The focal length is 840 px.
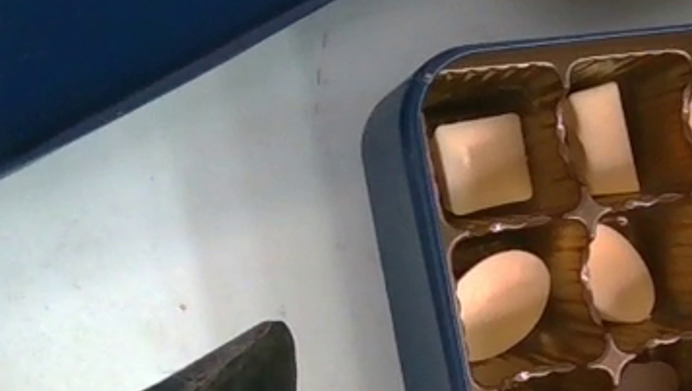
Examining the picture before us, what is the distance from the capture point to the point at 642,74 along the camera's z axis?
0.817 ft

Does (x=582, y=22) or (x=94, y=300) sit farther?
(x=582, y=22)

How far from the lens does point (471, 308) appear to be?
245 mm

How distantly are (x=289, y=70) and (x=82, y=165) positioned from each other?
0.064 metres

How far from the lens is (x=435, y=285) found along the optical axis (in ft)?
0.703

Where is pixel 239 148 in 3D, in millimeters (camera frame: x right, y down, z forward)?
(-30, -14, 261)

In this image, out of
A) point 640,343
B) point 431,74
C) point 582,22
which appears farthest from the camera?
point 582,22

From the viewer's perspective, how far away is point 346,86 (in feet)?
0.879

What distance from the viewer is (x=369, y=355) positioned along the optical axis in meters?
0.263

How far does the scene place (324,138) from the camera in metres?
0.265

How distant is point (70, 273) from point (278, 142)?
0.068 meters

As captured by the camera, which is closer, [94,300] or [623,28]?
[94,300]

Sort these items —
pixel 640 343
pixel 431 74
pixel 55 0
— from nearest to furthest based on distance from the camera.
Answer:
1. pixel 431 74
2. pixel 640 343
3. pixel 55 0

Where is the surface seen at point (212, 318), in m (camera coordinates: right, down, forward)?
(-0.037, 0.036, 0.256)

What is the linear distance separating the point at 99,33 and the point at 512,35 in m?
0.125

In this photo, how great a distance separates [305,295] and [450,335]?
65mm

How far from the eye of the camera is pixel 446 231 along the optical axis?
0.708ft

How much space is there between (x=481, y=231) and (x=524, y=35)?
83 mm

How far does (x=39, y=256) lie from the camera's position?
0.822 feet

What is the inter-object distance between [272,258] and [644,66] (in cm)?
12.7

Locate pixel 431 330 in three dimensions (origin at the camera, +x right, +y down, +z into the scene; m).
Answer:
(0.023, 0.036, 0.222)

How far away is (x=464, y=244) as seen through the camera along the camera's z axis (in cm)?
24.8
